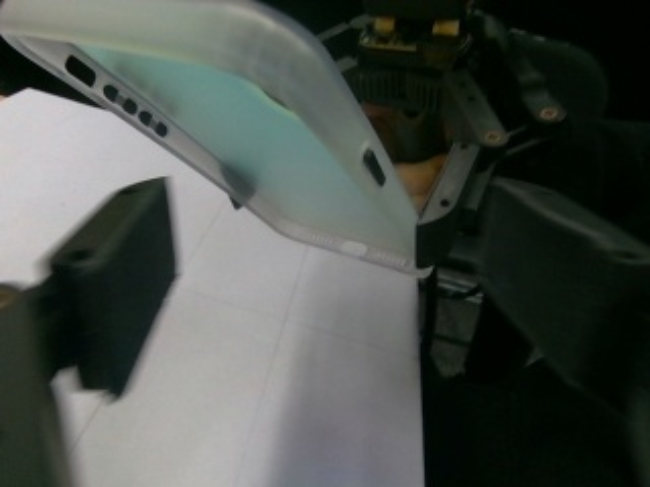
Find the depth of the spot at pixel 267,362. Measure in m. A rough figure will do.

0.31

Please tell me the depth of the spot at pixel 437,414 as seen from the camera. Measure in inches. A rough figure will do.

13

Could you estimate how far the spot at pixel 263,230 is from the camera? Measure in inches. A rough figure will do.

17

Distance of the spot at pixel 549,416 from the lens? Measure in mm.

339

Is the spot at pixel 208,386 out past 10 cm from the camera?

yes

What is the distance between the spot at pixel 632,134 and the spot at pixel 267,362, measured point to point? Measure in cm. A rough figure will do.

31

